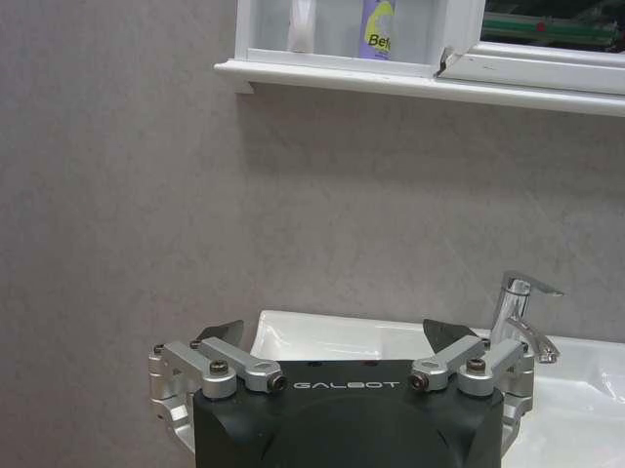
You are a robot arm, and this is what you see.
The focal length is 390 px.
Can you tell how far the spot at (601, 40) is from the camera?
about 535 millimeters
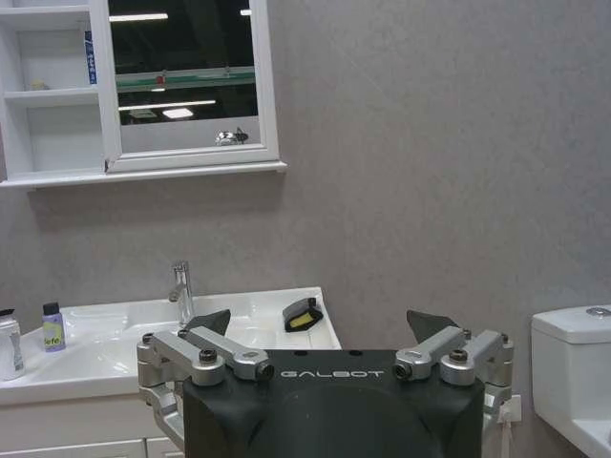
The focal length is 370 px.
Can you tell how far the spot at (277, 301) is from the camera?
about 1128 millimeters
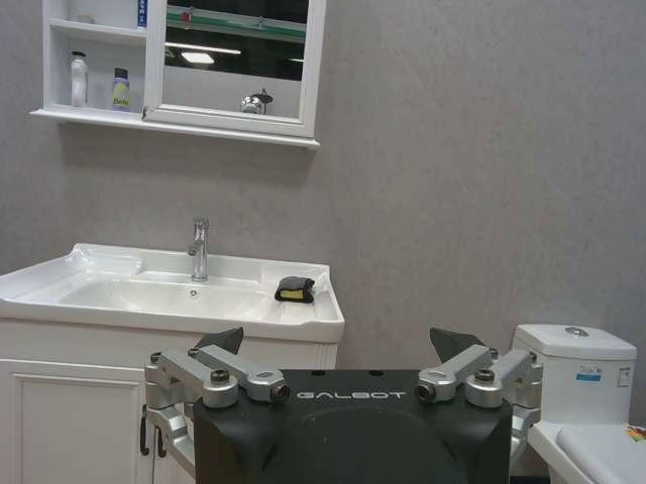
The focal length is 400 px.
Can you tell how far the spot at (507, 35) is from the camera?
about 1215 millimeters
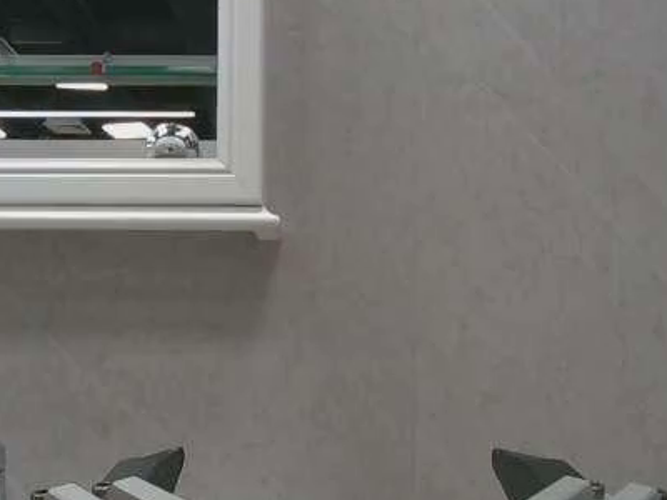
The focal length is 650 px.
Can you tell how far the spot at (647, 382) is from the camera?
about 801 millimeters
